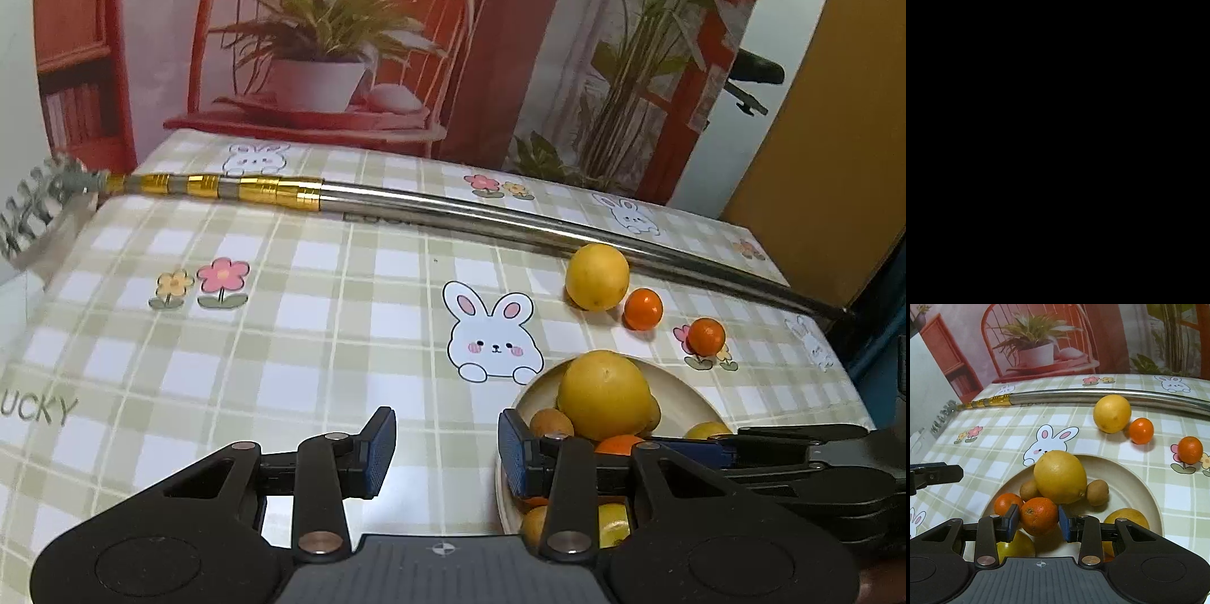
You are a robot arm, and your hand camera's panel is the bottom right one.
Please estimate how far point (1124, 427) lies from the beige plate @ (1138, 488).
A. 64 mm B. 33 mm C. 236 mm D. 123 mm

D

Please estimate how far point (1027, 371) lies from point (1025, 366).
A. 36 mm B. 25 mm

B

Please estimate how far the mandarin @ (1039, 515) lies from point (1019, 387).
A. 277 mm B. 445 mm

B

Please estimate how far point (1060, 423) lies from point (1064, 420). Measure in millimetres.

10 mm

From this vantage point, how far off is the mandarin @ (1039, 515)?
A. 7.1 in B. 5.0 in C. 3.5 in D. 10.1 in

B

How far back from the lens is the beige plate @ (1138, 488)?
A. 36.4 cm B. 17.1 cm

B

